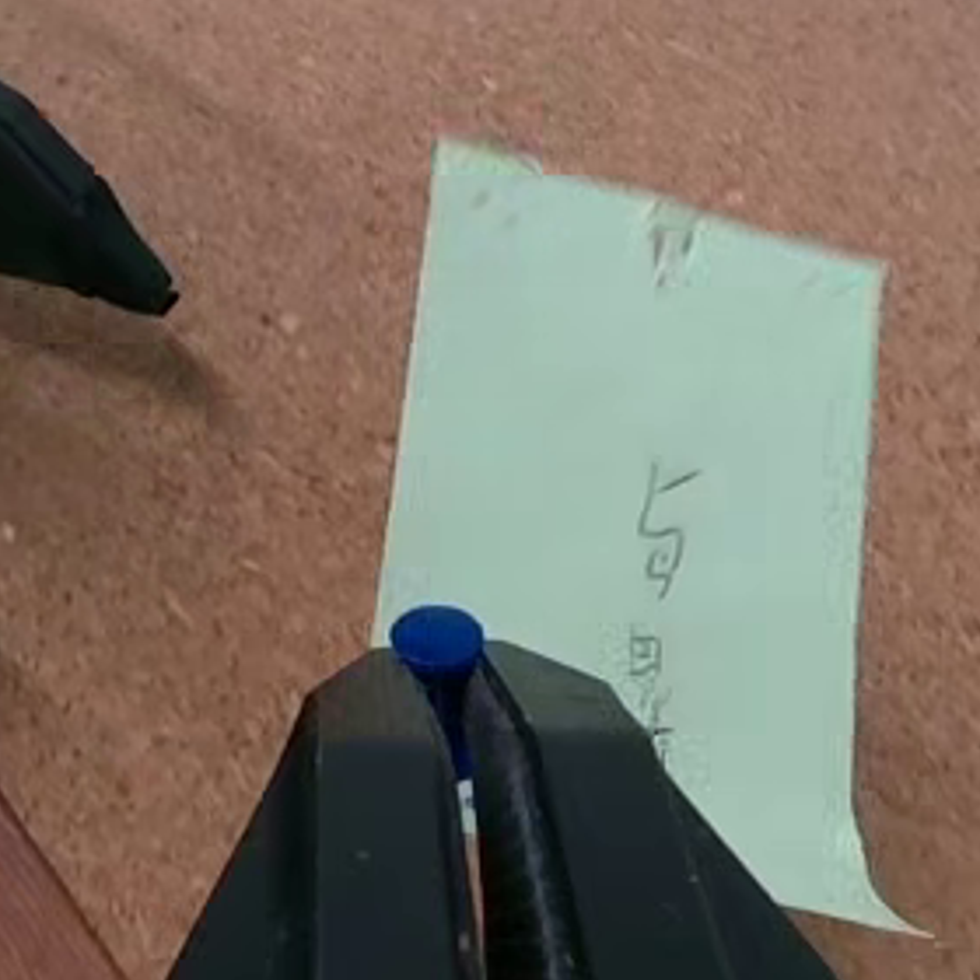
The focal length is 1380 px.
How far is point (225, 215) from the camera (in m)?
0.24
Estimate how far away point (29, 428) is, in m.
0.21
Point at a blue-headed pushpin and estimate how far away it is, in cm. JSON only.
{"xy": [439, 638], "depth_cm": 10.0}
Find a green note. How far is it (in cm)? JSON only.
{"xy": [635, 446], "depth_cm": 13.5}
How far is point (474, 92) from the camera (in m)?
0.26
